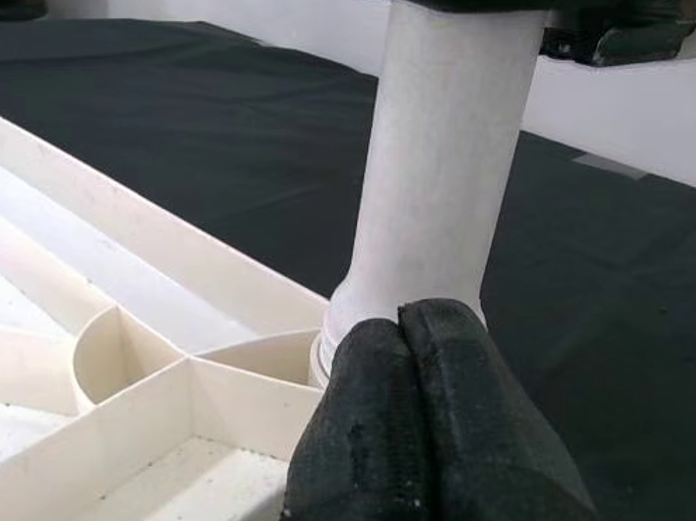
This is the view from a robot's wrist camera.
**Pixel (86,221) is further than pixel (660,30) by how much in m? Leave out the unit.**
0.151

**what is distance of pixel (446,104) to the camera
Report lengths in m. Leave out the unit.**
0.122

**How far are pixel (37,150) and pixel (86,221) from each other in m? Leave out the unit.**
0.048

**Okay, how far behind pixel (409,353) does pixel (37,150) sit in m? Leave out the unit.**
0.205

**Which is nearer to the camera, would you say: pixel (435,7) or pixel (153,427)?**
pixel (435,7)

